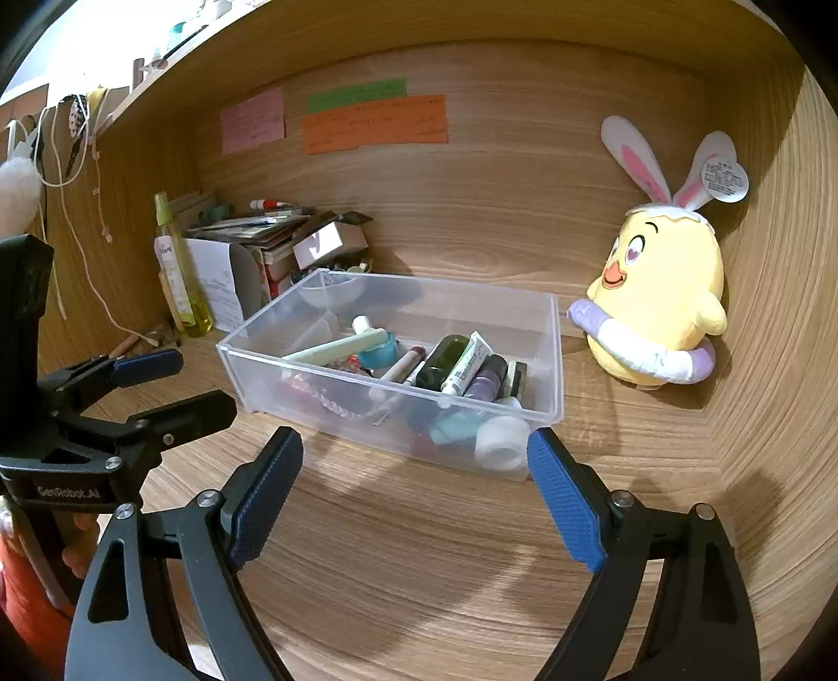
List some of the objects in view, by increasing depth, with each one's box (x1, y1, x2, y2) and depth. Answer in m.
- yellow plush toy: [567, 116, 748, 389]; 0.207 m
- purple bottle: [463, 355, 508, 402]; 0.232 m
- white tube: [441, 331, 493, 396]; 0.260 m
- white tube: [283, 328, 388, 366]; 0.262 m
- dark green bottle: [415, 335, 469, 392]; 0.277 m
- green sticky note: [307, 78, 407, 114]; 0.304 m
- clear plastic box: [218, 270, 564, 479]; 0.309 m
- orange sticky note: [303, 94, 448, 154]; 0.317 m
- yellow spray bottle: [155, 192, 213, 337]; 0.337 m
- pink sticky note: [220, 87, 285, 154]; 0.367 m
- small white box: [293, 222, 368, 270]; 0.369 m

